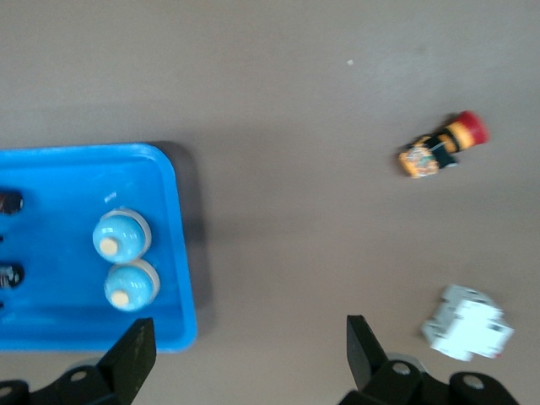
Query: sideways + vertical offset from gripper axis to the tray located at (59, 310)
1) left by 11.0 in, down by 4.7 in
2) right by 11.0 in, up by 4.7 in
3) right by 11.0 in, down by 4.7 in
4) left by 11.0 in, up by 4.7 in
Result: 1
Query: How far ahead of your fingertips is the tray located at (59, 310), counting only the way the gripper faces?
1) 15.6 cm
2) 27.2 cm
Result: 2
